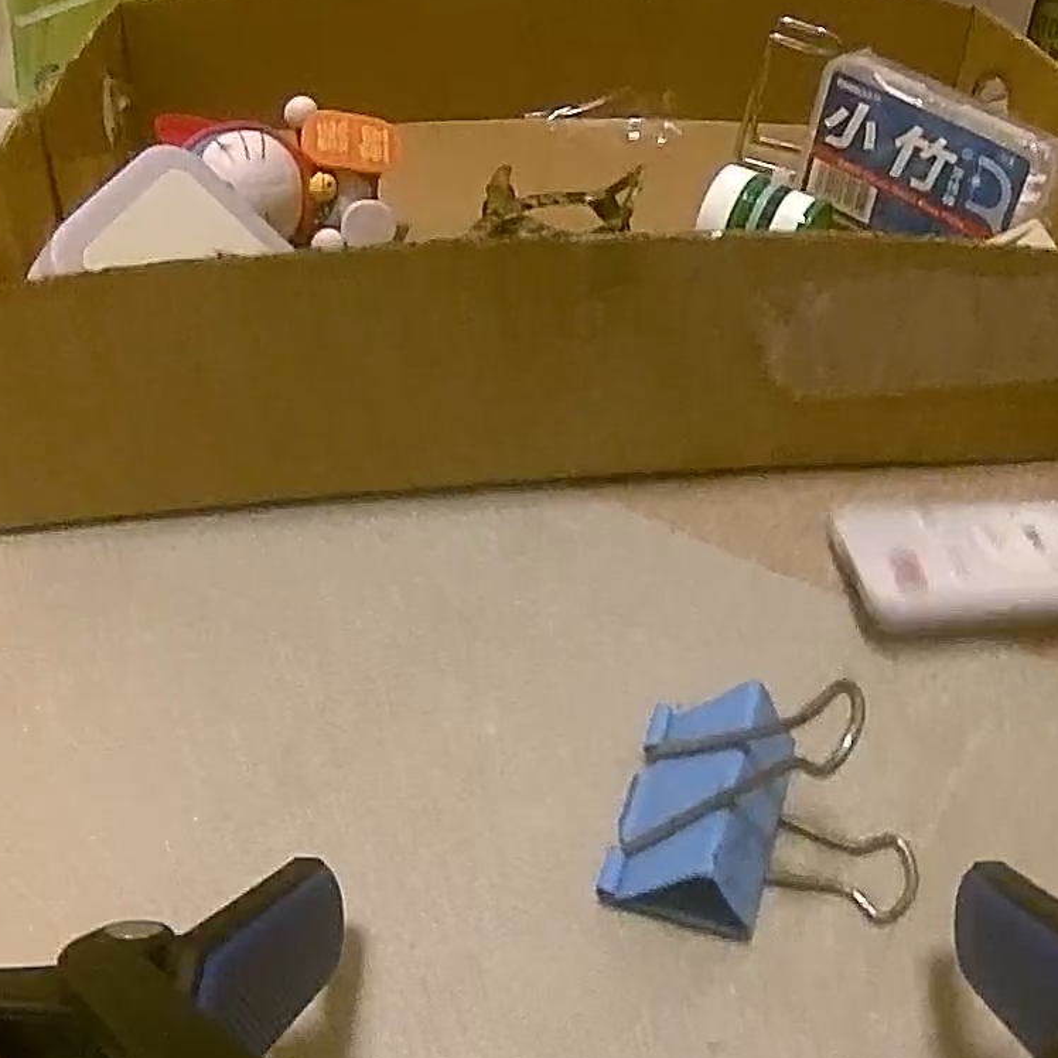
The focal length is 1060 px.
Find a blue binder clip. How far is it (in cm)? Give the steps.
Position in the image: (698, 821)
Opposite edges: (739, 686), (760, 905)
Apparent size = √((760 − 739)² + (905 − 686)²) = 220 px
Real size ≈ 3.9 cm
Distance = focal length × real size / apparent size = 1060 × 3.9 / 220 = 18.8 cm
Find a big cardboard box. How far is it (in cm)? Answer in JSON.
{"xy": [447, 355], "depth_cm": 20.5}
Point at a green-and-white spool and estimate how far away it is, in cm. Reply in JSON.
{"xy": [746, 195], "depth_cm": 28.8}
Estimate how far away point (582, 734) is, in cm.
19.8
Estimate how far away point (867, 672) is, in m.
0.215
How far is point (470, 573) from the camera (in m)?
0.221
